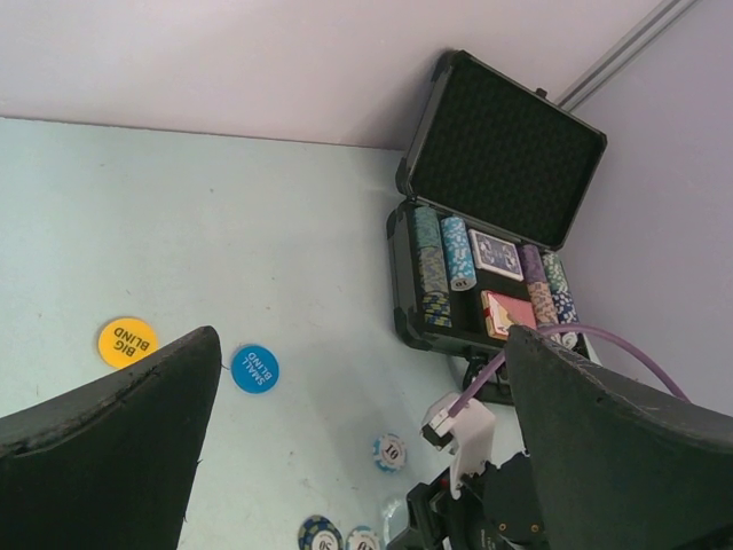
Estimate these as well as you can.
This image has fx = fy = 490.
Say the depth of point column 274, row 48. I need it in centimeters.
56.2 centimeters or so.
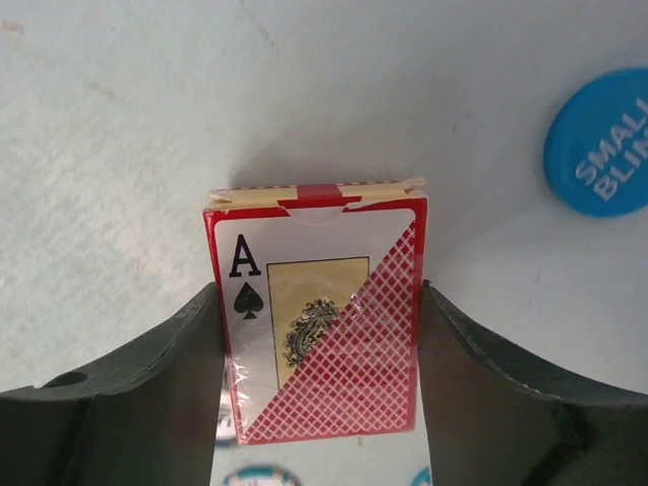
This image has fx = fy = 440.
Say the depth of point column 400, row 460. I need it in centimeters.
20.7 centimeters or so.
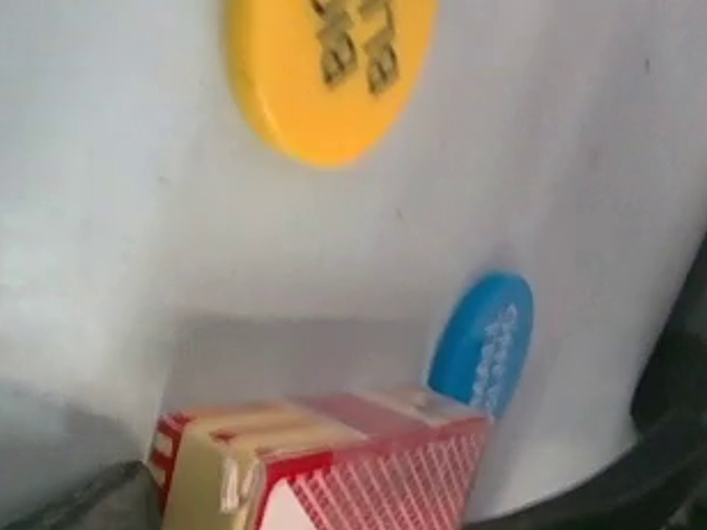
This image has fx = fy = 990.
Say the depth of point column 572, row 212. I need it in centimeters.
28.6 centimeters or so.
